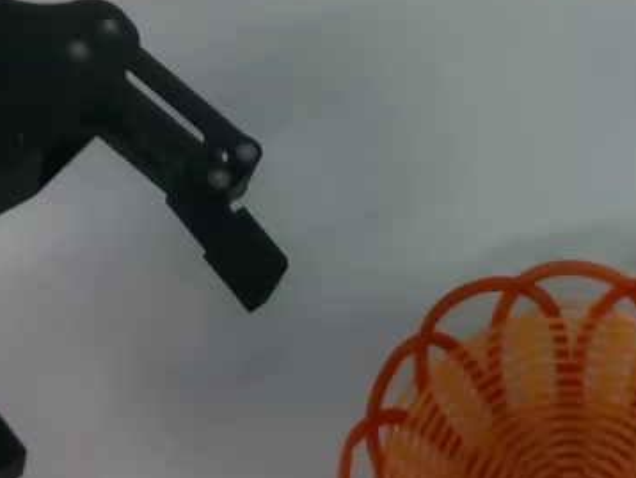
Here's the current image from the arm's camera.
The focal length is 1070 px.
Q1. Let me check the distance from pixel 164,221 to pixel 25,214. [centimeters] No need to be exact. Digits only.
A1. 5

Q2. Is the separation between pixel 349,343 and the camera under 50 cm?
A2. yes

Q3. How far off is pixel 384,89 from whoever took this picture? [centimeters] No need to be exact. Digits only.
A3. 39

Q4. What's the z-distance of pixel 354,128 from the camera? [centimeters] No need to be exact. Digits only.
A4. 39

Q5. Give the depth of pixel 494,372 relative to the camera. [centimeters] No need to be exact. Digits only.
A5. 29

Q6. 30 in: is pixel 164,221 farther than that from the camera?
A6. no

